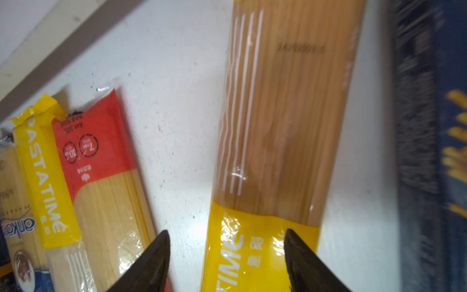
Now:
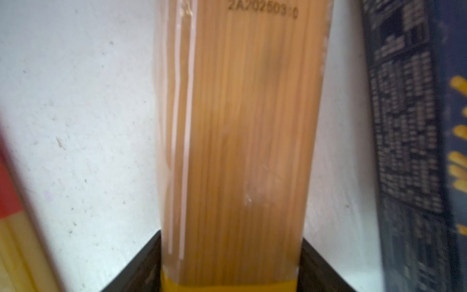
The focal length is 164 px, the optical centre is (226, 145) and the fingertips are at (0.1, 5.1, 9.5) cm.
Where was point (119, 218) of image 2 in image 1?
[191, 180]
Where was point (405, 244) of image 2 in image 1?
[413, 222]
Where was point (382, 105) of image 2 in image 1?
[401, 110]
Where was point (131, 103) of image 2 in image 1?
[204, 103]
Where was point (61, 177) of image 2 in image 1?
[158, 150]
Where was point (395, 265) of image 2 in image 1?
[407, 242]
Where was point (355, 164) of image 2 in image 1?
[377, 157]
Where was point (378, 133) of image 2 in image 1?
[398, 132]
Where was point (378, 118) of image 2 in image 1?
[399, 120]
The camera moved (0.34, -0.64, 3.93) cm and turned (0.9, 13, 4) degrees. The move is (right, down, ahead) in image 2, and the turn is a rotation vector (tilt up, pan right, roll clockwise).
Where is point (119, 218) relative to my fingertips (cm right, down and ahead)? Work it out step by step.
Match in image 1: (191, 180)
Lens distortion: small
Without the rotation = (191, 180) rotated by (-0.9, -13, -4) degrees = (152, 189)
Disparity in x = 152 - 119 = 33 px
Pixels from centre = 152 - 226 = -74 px
Depth = (focal length * move right - pixels from centre * move ahead) / disparity = (164 * 0.34 - (-74) * 3.93) / 33 = (55.76 - (-290.82)) / 33 = 346.58 / 33 = 10.5 cm
Right of the camera ≈ -6.8 cm
Down from the camera ≈ 4.3 cm
From the fingertips = (right, down, depth) - fingertips = (-6.8, 4.3, 10.5) - (0.1, 5.1, 9.5) = (-6.9, -0.8, 1.0) cm
Is that point where the fingertips would close? no
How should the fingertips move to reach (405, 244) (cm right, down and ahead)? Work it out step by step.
Match in image 1: (413, 222)
Lens distortion: small
Without the rotation = (413, 222) rotated by (-0.9, -13, -4) degrees = (349, 200)
Disparity in x = 349 - 405 = -56 px
Pixels from centre = 349 - 226 = 123 px
Depth = (focal length * move right - pixels from centre * move ahead) / disparity = (164 * 0.34 - 123 * 3.93) / (-56) = (55.76 - 483.39) / (-56) = -427.63 / (-56) = 7.6 cm
Right of the camera ≈ 8.4 cm
Down from the camera ≈ 4.3 cm
From the fingertips = (right, down, depth) - fingertips = (8.4, 4.3, 7.6) - (0.1, 5.1, 9.5) = (8.3, -0.8, -1.9) cm
Is that point where the fingertips would close? no
